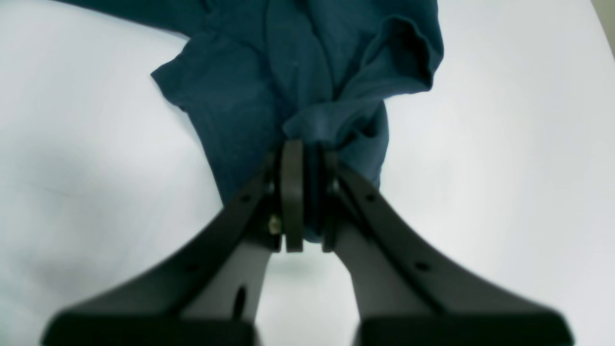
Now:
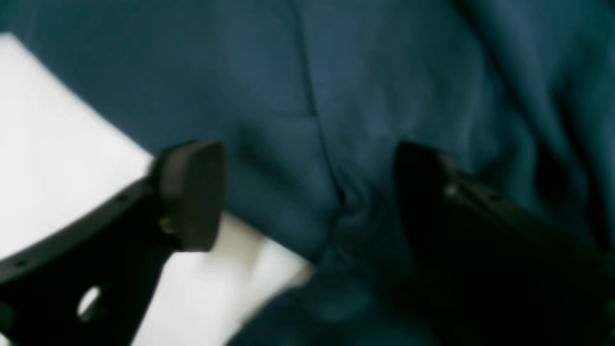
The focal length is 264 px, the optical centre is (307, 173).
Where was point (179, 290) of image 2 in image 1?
[97, 76]
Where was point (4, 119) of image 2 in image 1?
out of view
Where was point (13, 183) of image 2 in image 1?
out of view
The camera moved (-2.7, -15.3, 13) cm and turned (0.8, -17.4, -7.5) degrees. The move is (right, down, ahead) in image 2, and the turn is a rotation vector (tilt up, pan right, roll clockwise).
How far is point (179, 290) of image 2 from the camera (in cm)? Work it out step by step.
Match in image 1: (97, 76)
Lens distortion: small
With the camera's turn undone = (97, 76) rotated by (-0.8, 17.4, 7.5) degrees = (217, 77)
Shift in y = 77 − 290 = -213 px
Pixels from centre = 77 − 173 = -96 px
Depth = (focal length × move down − pixels from centre × move ahead) ÷ shift = (264 × (-15.3) − (-96) × 13) ÷ (-213) = (-4039.2 − (-1248)) ÷ (-213) = -2791.2 ÷ (-213) = 13.1 cm
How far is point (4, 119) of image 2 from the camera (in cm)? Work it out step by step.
Match in image 1: out of view, so can't triangulate
Depth by eye ≈ 16.8 cm
